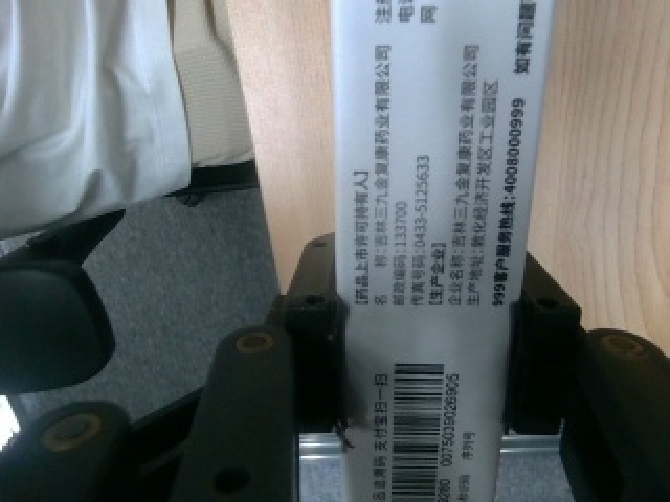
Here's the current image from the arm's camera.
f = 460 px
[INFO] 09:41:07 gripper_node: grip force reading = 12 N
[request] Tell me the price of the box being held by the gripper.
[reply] Can't tell from the photo.
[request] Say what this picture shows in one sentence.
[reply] The picture shows a white medicine box with Chinese printing and a barcode held between the black jaws of a gripper, with a wood-grain surface and grey carpet behind it.
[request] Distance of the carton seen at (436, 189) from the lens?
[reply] roughly 0.069 metres
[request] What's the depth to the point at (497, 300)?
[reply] roughly 0.074 metres
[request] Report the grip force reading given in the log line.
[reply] The grip force reading is 12 N.
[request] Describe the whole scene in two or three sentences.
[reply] A black gripper holds a white box printed with Chinese text and a barcode, in front of a light wood-grain surface. On the left, part of someone in a pale top and beige bottoms is visible, along with part of a black chair. Grey carpet covers the floor below.
